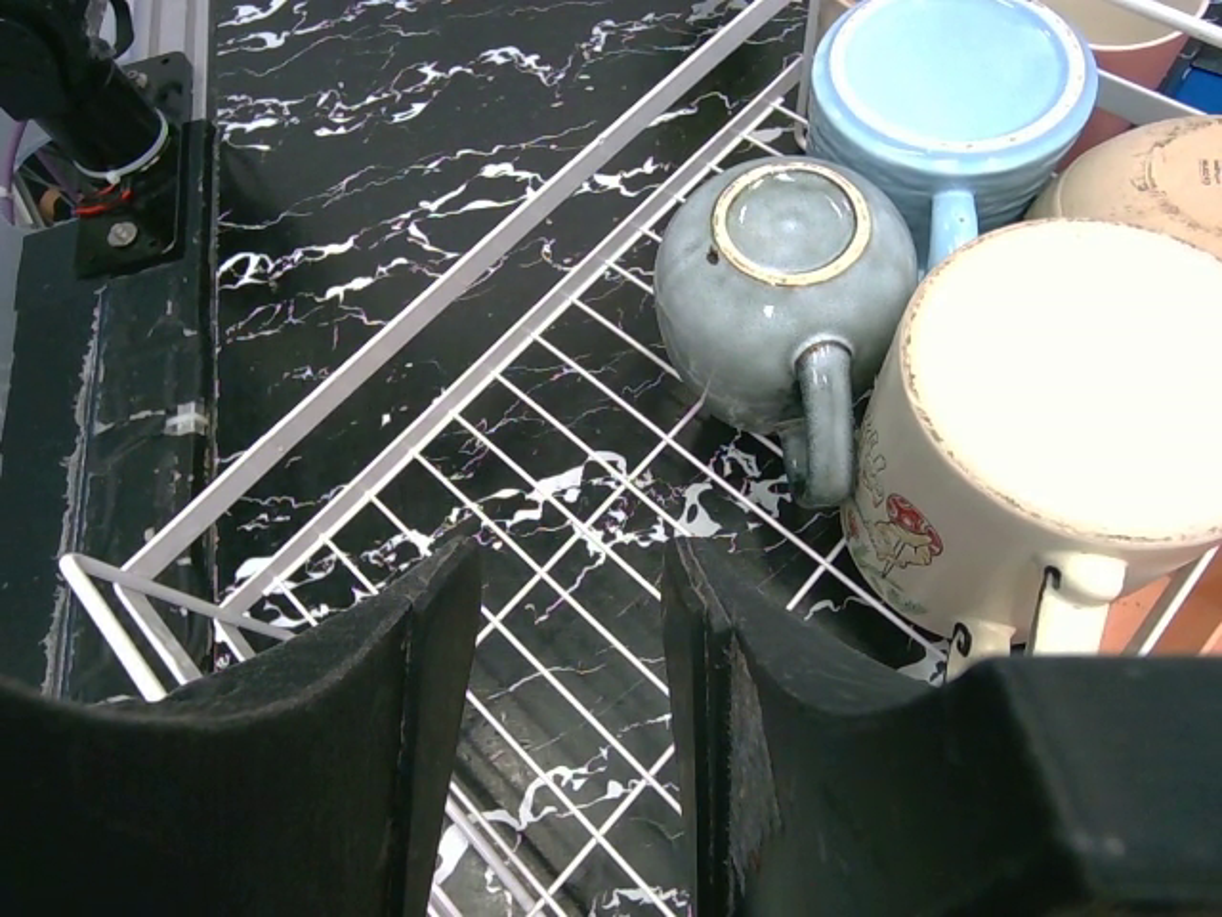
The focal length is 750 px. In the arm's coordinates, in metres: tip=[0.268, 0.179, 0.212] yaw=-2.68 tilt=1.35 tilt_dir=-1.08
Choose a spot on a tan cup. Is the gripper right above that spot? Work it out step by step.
Tan cup: pixel (1135, 46)
Where the gripper would land: (643, 707)
Gap right in the picture ≈ 0.217 m
Gap up in the picture ≈ 0.237 m
Picture right, in the arm's axes = (cos(yaw), sin(yaw)) = (cos(-2.68), sin(-2.68)) = (-0.895, -0.445)
Picture up, in the arm's axes = (-sin(yaw), cos(yaw)) = (0.445, -0.895)
Move = gap right × picture right + gap up × picture up = 0.217 × (-0.895, -0.445) + 0.237 × (0.445, -0.895) = (-0.089, -0.309) m
Target = tip + move = (0.268, 0.179) + (-0.089, -0.309) = (0.179, -0.130) m
Distance to move = √((-0.089)² + (-0.309)²) = 0.322 m
Lined up (within 0.02 m)? 0.322 ≥ 0.02, so no
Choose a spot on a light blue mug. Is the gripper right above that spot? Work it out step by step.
Light blue mug: pixel (951, 100)
Where the gripper would land: (643, 707)
Gap right in the picture ≈ 0.128 m
Gap up in the picture ≈ 0.187 m
Picture right, in the arm's axes = (cos(yaw), sin(yaw)) = (cos(-2.68), sin(-2.68)) = (-0.895, -0.445)
Picture up, in the arm's axes = (-sin(yaw), cos(yaw)) = (0.445, -0.895)
Move = gap right × picture right + gap up × picture up = 0.128 × (-0.895, -0.445) + 0.187 × (0.445, -0.895) = (-0.031, -0.224) m
Target = tip + move = (0.268, 0.179) + (-0.031, -0.224) = (0.237, -0.045) m
Distance to move = √((-0.031)² + (-0.224)²) = 0.226 m
Lined up (within 0.02 m)? 0.226 ≥ 0.02, so no
